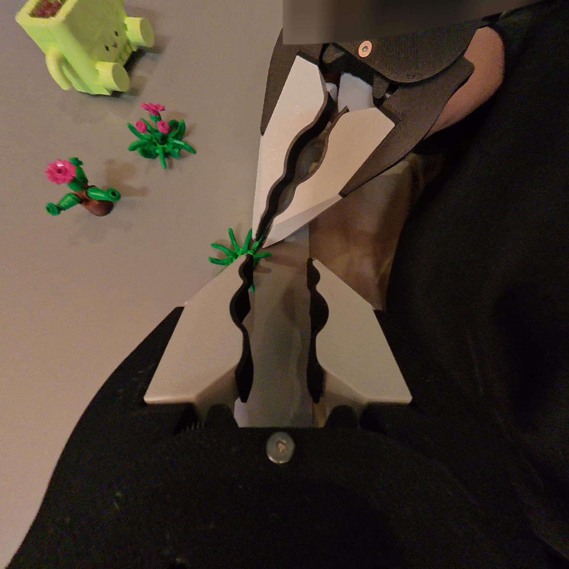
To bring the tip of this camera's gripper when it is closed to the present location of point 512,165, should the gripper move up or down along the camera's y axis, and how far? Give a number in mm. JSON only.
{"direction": "up", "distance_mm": 54}

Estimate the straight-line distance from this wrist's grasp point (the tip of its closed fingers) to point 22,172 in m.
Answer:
0.20

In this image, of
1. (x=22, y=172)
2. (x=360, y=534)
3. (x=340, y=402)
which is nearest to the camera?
(x=360, y=534)

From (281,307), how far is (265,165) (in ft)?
0.30

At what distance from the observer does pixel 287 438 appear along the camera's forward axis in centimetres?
5.2

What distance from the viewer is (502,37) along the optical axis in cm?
13.5

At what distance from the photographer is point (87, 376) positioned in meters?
0.15

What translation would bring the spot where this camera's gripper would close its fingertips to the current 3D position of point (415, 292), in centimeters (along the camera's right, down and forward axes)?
(9.0, 2.0, 1.2)

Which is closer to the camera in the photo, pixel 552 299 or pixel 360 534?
pixel 360 534

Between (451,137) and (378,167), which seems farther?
(451,137)

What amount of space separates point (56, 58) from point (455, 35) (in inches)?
9.14

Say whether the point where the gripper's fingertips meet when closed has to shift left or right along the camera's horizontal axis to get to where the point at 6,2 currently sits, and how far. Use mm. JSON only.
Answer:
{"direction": "left", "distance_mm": 230}

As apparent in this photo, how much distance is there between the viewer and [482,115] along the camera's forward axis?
170 millimetres

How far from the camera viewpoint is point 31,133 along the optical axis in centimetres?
17.5

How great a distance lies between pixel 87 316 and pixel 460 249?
239 mm

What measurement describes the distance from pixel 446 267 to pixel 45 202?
0.896ft

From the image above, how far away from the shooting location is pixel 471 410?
6.1 centimetres

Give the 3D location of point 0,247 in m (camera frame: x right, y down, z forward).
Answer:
(-0.186, -0.024, 0.156)

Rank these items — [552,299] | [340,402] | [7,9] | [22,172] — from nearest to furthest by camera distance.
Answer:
[340,402]
[552,299]
[22,172]
[7,9]

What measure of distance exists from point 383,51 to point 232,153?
121 millimetres

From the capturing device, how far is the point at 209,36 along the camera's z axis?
214 millimetres

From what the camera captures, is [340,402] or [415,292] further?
[415,292]

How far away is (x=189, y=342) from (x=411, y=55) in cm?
14.8

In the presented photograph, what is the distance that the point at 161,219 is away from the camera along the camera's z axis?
17.3cm

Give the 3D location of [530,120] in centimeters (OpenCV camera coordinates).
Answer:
(13.8, -9.2, 13.4)

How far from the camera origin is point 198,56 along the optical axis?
0.683ft

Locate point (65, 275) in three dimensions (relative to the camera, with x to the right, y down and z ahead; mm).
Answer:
(-144, -6, 157)
